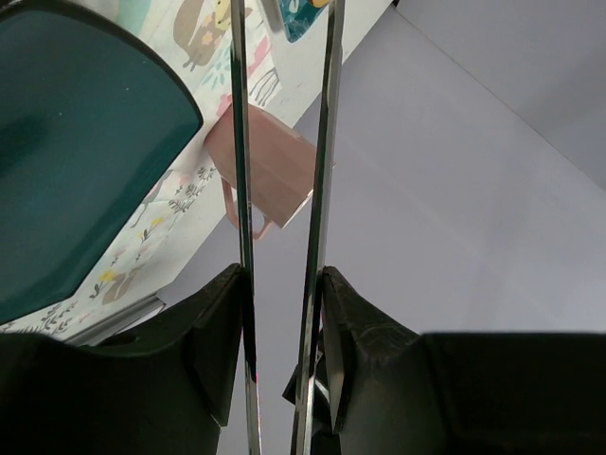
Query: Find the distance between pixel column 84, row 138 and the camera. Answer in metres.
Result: 0.180 m
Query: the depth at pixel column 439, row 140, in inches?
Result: 29.0 in
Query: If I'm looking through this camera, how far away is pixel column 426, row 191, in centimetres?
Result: 74.5 cm
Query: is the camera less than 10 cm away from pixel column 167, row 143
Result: No
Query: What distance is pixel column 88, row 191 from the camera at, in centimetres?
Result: 21.6 cm
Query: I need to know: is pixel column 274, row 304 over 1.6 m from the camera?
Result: No
